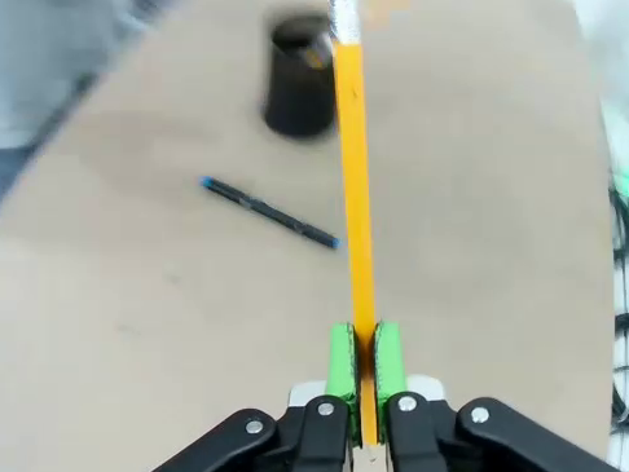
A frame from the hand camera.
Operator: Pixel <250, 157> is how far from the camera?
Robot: 44.7 centimeters.
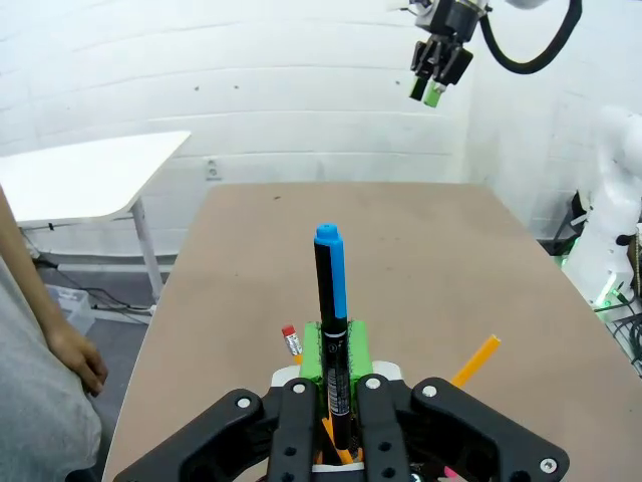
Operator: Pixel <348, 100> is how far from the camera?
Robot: 155.0 centimeters.
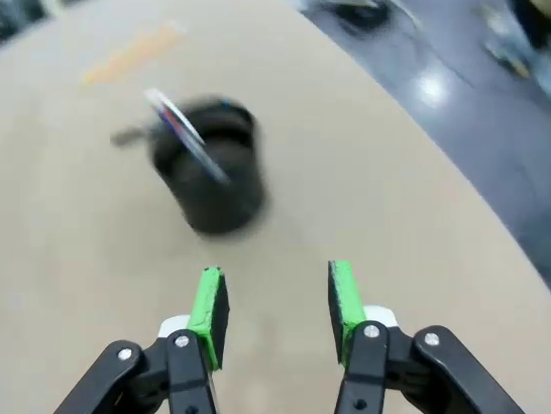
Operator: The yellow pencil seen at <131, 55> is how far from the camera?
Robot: 47.2 centimeters.
